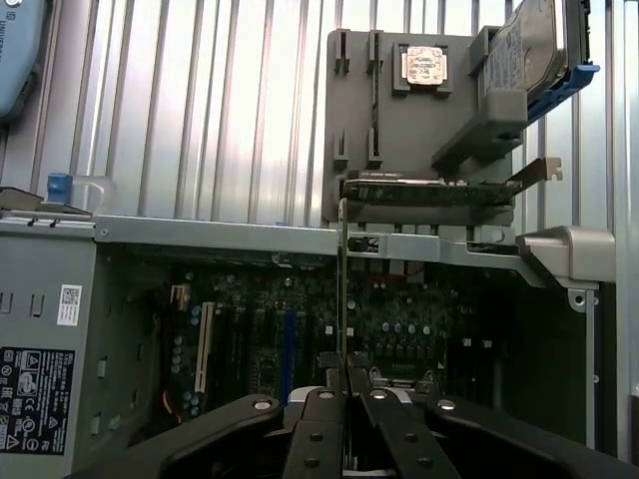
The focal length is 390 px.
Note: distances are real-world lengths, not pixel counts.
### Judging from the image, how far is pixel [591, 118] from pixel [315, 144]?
322 mm

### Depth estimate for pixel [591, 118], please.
450 mm

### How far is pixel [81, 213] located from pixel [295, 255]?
150 mm

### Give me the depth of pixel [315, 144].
435 mm

